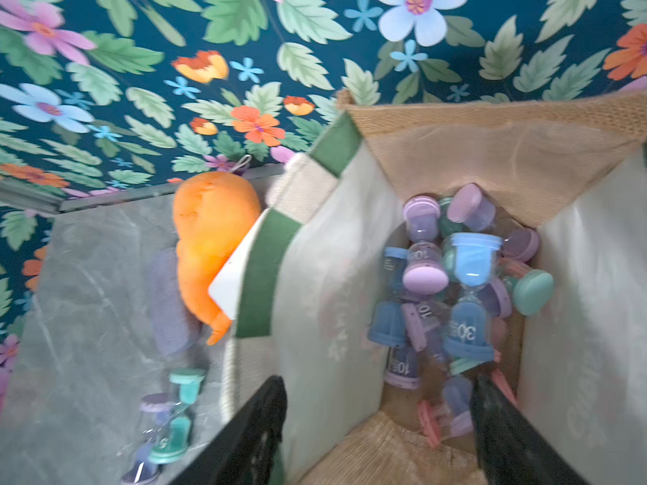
Along the gripper's pointing direction, would the blue hourglass located at column 470, row 294 lie beyond a 0.1 m advance?
Answer: yes
Side of the blue hourglass located at column 470, row 294 with respect to the end effector: left or right?
Answer: right
